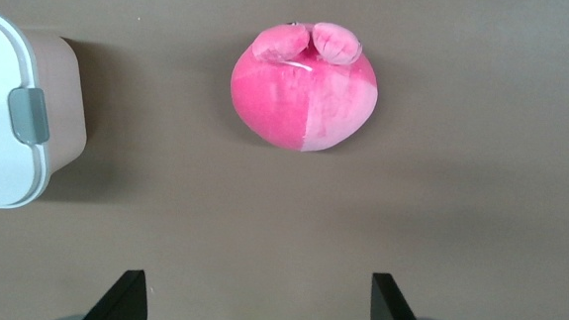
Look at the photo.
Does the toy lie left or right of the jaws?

right

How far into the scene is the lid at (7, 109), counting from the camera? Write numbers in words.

seventeen inches

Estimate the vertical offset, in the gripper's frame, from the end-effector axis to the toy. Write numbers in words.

three inches up

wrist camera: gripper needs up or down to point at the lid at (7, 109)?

up

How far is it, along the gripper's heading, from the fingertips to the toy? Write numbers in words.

eleven inches

